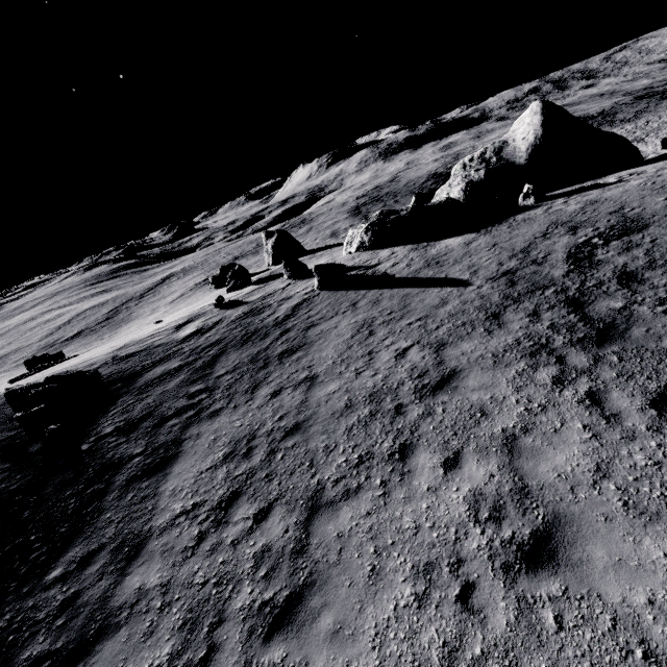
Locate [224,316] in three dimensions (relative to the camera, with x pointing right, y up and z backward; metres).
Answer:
(-6.13, 0.97, -18.78)

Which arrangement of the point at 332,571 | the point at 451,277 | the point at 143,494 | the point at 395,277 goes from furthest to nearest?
the point at 395,277
the point at 451,277
the point at 143,494
the point at 332,571

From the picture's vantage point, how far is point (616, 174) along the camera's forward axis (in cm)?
2141

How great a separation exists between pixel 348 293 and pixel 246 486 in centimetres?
1015

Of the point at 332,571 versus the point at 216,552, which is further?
the point at 216,552

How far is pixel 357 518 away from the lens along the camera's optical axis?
21.0 ft

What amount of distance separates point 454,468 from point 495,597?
218 cm

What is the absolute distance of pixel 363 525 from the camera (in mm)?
6246

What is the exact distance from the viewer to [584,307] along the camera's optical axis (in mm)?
9570

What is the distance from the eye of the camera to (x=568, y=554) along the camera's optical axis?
4.89 metres

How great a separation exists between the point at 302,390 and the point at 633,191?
18525 millimetres

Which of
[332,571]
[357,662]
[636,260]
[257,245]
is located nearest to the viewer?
[357,662]

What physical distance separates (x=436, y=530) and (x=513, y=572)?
122cm

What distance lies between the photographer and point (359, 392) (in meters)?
9.50

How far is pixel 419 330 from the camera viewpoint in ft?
36.9

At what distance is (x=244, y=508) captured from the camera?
7.41 metres

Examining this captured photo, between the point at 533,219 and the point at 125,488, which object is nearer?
the point at 125,488

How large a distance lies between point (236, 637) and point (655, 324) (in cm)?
1108

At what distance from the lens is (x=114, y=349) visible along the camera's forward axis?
19.5 meters

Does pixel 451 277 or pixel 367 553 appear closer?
pixel 367 553

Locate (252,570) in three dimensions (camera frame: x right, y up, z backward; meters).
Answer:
(-1.50, -4.40, -6.18)

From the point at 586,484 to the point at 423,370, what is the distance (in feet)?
14.5

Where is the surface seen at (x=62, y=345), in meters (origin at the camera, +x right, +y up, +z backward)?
(-42.71, -1.89, -52.47)
